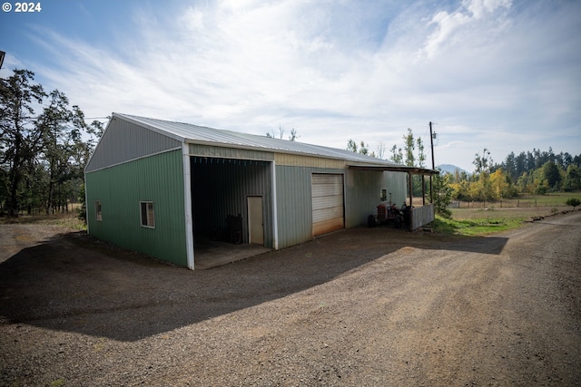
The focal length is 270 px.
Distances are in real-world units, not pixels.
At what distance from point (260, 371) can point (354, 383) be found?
3.68ft

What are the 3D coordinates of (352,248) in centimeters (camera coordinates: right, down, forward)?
(238, 212, 1020)

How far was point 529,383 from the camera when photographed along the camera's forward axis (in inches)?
117

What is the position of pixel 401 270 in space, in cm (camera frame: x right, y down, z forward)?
(308, 214, 739)

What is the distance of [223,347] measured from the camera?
150 inches

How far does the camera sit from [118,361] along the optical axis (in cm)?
355

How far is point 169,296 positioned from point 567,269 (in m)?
10.1

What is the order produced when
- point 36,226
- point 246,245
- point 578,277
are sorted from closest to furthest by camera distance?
point 578,277 < point 246,245 < point 36,226

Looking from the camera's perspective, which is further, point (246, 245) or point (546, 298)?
point (246, 245)

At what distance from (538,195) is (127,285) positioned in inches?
3313

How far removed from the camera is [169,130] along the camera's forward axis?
9.02m

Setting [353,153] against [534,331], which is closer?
[534,331]

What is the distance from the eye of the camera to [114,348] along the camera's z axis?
387 cm

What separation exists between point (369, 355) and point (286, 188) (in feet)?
26.1

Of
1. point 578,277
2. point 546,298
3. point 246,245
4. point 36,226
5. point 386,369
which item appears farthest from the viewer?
point 36,226

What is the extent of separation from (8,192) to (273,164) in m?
31.0

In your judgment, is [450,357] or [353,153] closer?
[450,357]

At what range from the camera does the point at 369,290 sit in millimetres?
5938

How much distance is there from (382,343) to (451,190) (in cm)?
2136

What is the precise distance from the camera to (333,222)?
1390 cm

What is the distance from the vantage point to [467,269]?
7266mm

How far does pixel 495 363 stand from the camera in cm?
333

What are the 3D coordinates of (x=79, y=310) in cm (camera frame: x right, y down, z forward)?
(-418, 232, 529)
